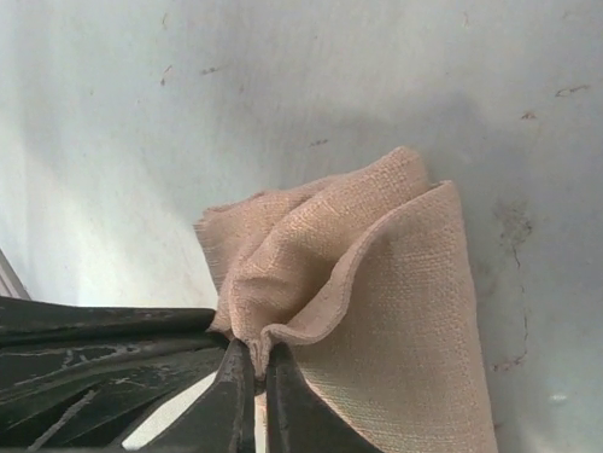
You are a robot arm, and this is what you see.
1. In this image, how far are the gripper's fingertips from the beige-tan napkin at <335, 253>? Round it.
roughly 4 centimetres
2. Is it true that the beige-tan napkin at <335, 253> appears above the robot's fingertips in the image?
yes
